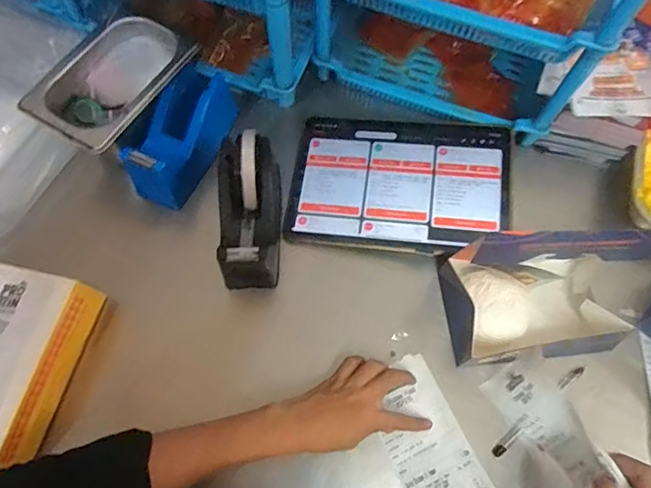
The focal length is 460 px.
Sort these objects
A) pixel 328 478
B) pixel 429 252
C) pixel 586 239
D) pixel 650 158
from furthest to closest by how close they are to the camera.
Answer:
pixel 650 158
pixel 429 252
pixel 328 478
pixel 586 239

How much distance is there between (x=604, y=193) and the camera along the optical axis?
0.568m

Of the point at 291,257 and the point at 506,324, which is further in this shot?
the point at 291,257

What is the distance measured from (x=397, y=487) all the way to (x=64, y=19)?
656 millimetres

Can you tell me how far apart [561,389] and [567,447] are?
0.214 ft

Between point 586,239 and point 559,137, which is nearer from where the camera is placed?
point 586,239

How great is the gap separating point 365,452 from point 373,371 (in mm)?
80

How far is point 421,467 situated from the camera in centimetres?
44.8

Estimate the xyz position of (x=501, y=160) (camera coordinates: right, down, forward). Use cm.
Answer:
(20.3, -9.7, 52.5)

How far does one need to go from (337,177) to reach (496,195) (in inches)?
7.23

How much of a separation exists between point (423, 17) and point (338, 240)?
0.257 meters

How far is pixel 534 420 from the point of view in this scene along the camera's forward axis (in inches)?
17.36

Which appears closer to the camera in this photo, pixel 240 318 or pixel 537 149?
pixel 240 318

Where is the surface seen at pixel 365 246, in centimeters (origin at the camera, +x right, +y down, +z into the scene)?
(4.7, 0.3, 52.6)

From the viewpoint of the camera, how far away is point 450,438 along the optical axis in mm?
460

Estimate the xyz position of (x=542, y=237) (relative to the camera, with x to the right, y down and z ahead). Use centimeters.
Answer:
(18.5, -0.6, 38.6)

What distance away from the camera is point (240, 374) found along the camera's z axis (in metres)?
0.495

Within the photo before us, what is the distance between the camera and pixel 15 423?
1.329ft

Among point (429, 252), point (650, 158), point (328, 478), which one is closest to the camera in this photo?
point (328, 478)

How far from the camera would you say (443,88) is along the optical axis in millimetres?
614

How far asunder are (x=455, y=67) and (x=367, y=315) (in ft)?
1.192

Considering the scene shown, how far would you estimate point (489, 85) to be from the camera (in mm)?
613

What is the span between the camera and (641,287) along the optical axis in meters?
0.535
